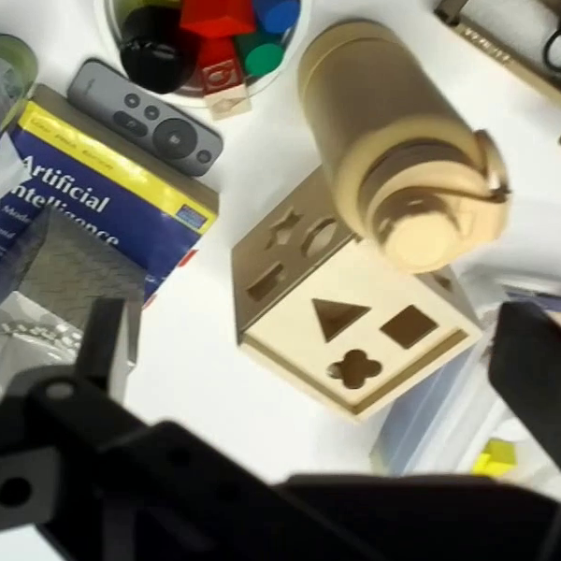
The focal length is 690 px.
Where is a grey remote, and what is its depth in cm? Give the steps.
Location: (147, 122)
Endpoints: (76, 77), (214, 162)
Size in pixels = sqrt((214 - 76)**2 + (162 - 77)**2) = 162 px
Physical size ~ 13.8 cm
Distance = focal length * physical size / size in pixels = 690 * 13.8 / 162 = 58.8 cm
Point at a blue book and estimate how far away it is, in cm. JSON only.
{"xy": [125, 196], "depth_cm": 58.5}
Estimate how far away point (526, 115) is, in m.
0.578
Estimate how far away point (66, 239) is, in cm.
56.6
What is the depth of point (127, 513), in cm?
9.4
